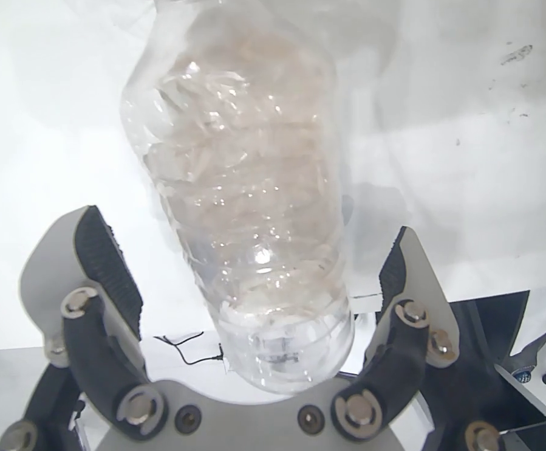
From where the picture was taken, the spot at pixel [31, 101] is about twelve centimetres away.
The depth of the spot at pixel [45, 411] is seven centimetres.
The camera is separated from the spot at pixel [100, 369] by seven centimetres.
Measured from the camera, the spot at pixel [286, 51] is eight centimetres away.
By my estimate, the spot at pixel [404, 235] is twelve centimetres from the camera.
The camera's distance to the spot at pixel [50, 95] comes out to twelve centimetres.
